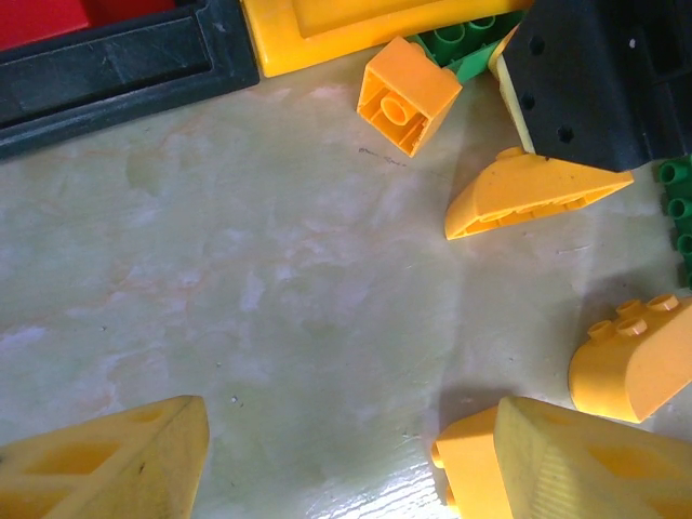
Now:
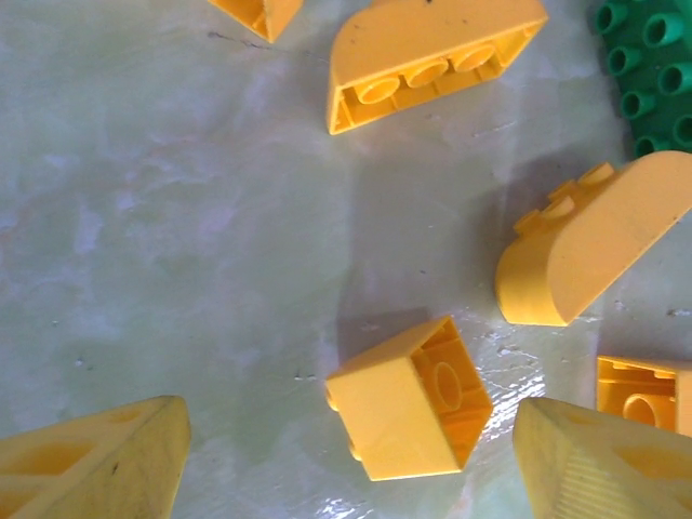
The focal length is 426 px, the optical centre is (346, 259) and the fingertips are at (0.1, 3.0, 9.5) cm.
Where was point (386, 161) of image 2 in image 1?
[489, 265]
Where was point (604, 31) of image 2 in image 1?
[667, 183]
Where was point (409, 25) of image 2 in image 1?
[530, 176]
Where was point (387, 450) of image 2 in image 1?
[483, 507]
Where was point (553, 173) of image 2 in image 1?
[619, 290]
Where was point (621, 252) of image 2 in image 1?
[683, 370]
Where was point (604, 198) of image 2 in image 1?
[673, 324]
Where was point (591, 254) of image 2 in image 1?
[661, 368]
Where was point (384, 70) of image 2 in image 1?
[509, 208]
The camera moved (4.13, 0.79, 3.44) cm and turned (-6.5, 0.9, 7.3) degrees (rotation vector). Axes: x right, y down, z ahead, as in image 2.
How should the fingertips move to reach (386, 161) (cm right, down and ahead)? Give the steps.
Match in image 1: (489, 265)
Lens distortion: small
Corrected for the turn = (489, 265) rotated by (6.5, -0.9, -7.3) degrees = (479, 199)
Parallax in x = 479 − 386 = 93 px
Pixels from centre = 479 − 346 = 133 px
Depth = (focal length × move right − pixels from centre × move ahead) ÷ parallax = (426 × 4.13 − 133 × 3.44) ÷ 93 = (1759.38 − 457.52) ÷ 93 = 1301.86 ÷ 93 = 14.0 cm
Right of the camera = (x − centre x) × depth ÷ focal length = (386 − 346) × 14.0 ÷ 426 = 1.3 cm
Down from the camera = (y − centre y) × depth ÷ focal length = (161 − 259) × 14.0 ÷ 426 = -3.2 cm
Offset = (right, down, depth) − fingertips = (1.3, -3.2, 14.0) − (0.1, 3.0, 9.5) = (1.2, -6.2, 4.5) cm
If I closed now, would that point be between the fingertips? no
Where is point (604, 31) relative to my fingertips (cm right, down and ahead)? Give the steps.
Match in image 1: (667, 183)
Lens distortion: small
Corrected for the turn = (667, 183) rotated by (6.5, -0.9, -7.3) degrees = (651, 92)
Parallax in y = 92 − 31 = 61 px
Pixels from centre = 92 − 259 = -167 px
Depth = (focal length × move down − pixels from centre × move ahead) ÷ parallax = (426 × 0.79 − (-167) × 3.44) ÷ 61 = (336.54 − (-574.48)) ÷ 61 = 911.02 ÷ 61 = 14.9 cm
Right of the camera ≈ 9.2 cm
Down from the camera ≈ -8.1 cm
Offset = (right, down, depth) − fingertips = (9.2, -8.1, 14.9) − (0.1, 3.0, 9.5) = (9.1, -11.1, 5.4) cm
If I closed now, would that point be between the fingertips? no
